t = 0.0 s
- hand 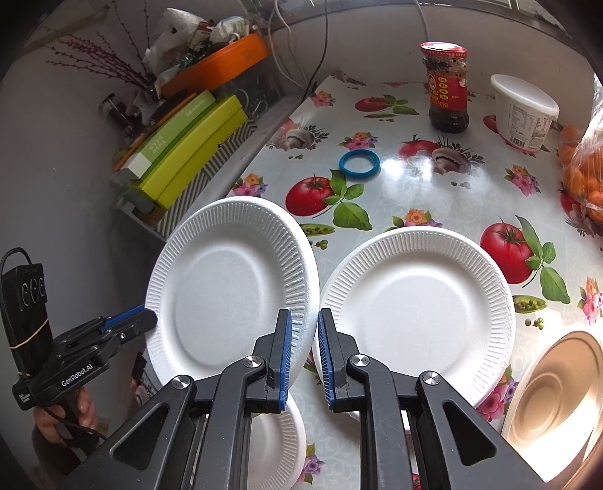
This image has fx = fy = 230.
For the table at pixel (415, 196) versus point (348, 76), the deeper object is point (348, 76).
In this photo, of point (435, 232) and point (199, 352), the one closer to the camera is point (199, 352).
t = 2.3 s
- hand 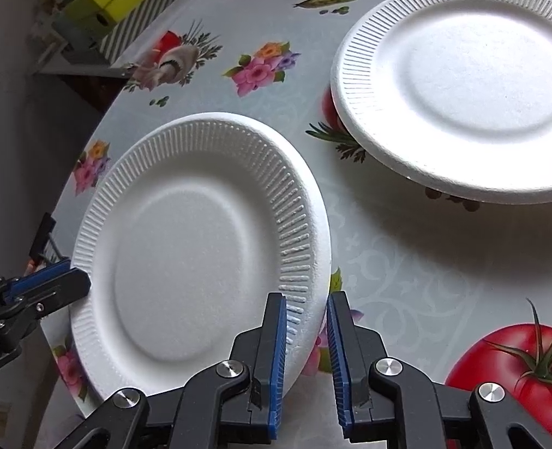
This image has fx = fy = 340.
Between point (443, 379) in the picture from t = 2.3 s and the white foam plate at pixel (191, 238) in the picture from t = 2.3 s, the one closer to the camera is point (443, 379) in the picture from t = 2.3 s.
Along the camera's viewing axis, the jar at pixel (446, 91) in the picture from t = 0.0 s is 7.9 inches out.
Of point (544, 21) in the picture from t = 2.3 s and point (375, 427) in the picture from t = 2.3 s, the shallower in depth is point (375, 427) in the picture from t = 2.3 s.
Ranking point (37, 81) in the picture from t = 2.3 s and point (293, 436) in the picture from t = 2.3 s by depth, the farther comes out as point (37, 81) in the picture from t = 2.3 s.
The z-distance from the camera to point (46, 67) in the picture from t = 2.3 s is 26.4 inches.
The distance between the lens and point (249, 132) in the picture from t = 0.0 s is 18.5 inches.
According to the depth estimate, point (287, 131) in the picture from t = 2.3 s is 7.5 inches from the camera.
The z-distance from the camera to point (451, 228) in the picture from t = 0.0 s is 7.9 inches.
